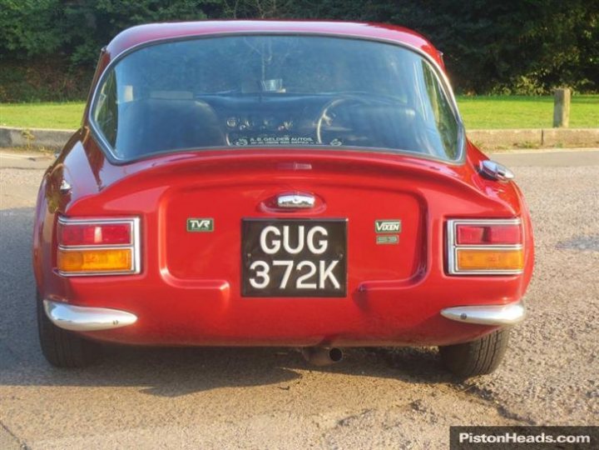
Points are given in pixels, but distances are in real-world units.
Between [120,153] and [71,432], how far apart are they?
43.1 inches

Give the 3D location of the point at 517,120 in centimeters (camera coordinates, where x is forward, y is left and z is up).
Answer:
(1622, -377, 180)

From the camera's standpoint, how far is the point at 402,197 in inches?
138

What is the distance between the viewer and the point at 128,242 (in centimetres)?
343

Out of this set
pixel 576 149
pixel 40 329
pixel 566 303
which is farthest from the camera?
pixel 576 149

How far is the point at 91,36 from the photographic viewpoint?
30922mm

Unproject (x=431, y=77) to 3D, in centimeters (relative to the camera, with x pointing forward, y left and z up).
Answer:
(436, -61, 68)

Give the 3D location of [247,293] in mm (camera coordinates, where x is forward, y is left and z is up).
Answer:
(3471, 192, -253)

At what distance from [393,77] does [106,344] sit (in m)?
1.79

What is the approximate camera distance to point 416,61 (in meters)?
4.38

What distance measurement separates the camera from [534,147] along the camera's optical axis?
13000 millimetres

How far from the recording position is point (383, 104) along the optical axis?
4.16 meters

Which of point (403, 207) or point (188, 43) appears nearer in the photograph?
point (403, 207)

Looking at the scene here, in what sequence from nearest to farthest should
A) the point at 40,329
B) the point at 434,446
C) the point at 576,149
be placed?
the point at 434,446
the point at 40,329
the point at 576,149

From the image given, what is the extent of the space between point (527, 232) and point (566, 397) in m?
0.72

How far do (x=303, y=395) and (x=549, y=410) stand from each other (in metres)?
0.98

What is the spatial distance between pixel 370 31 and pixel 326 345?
5.47ft

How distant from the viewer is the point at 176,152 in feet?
11.7

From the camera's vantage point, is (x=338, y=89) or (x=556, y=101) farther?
(x=556, y=101)

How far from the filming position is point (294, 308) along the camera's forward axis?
11.4 feet

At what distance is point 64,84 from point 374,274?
29.4 metres

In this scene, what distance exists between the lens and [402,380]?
13.2 feet

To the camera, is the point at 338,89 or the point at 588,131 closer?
the point at 338,89
